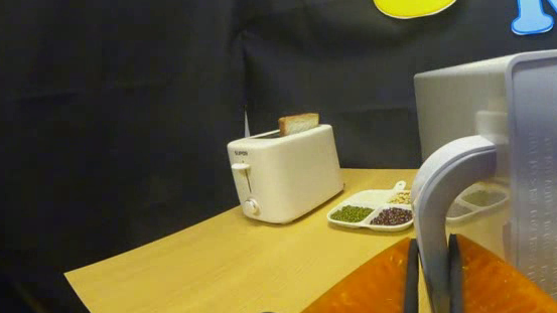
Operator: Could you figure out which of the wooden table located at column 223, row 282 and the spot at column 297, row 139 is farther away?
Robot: spot at column 297, row 139
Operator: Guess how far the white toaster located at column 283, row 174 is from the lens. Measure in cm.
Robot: 56.2
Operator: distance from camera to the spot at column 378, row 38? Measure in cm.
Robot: 80.4
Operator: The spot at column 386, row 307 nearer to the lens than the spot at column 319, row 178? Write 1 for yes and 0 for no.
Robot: 1
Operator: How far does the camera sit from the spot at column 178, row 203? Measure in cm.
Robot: 91.1
